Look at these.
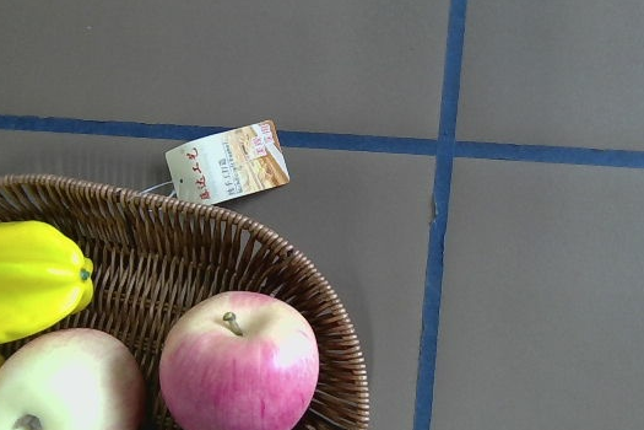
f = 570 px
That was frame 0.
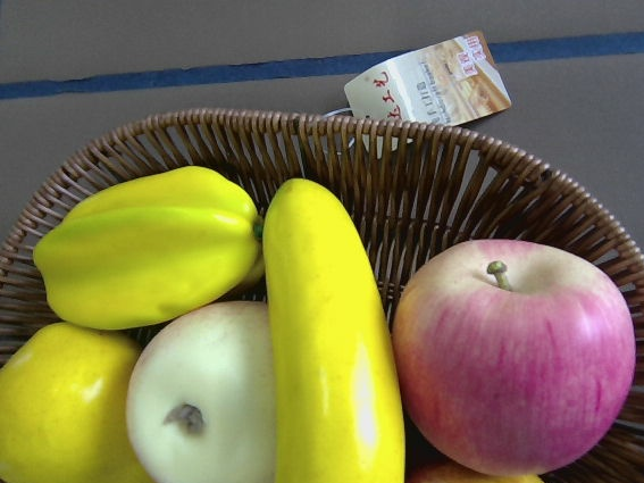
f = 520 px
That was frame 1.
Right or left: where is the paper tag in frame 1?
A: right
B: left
A

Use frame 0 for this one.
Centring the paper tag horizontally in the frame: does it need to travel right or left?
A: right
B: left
A

